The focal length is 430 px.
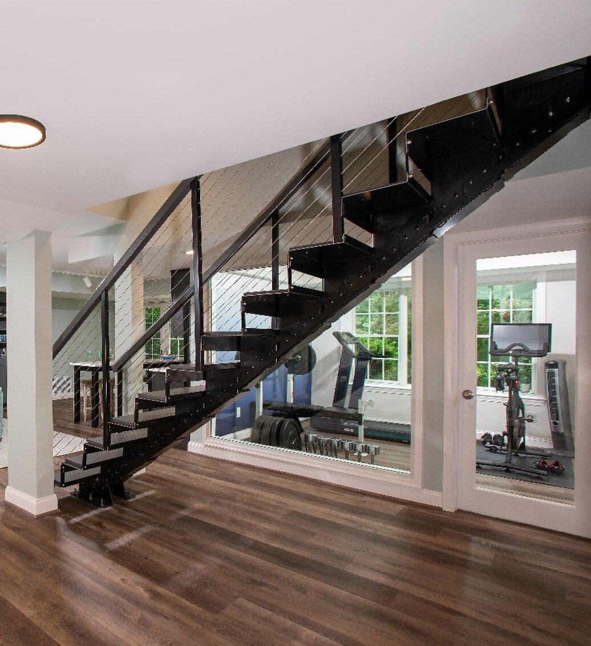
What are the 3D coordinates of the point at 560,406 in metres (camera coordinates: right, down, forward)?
(1.90, 0.60, 3.11)

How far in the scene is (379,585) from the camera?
2.31 m

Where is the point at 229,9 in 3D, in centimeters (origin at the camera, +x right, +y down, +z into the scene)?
(-18, -87, 120)

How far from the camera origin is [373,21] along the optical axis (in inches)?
49.7

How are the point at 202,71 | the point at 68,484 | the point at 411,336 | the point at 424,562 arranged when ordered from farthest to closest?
the point at 411,336
the point at 68,484
the point at 424,562
the point at 202,71

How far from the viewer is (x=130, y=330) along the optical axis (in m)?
6.04

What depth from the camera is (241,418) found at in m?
4.93

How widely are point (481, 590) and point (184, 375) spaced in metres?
2.01

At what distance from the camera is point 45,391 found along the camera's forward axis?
3.29m

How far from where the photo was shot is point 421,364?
349 centimetres

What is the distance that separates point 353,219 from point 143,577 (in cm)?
219

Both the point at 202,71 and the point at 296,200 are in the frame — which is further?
the point at 296,200

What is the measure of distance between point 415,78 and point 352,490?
3.15 metres

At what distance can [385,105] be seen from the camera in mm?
1767

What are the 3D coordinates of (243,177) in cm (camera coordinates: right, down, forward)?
(-49, -135, 404)

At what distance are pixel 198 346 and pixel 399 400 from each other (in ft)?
6.62

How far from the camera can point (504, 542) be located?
111 inches

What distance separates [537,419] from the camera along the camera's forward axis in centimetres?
321

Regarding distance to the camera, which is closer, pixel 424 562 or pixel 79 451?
pixel 424 562

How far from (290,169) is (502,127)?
82.9 inches

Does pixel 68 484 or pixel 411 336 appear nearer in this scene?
pixel 68 484

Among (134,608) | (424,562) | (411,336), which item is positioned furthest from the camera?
(411,336)

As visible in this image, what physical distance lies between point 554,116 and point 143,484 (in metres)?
3.90
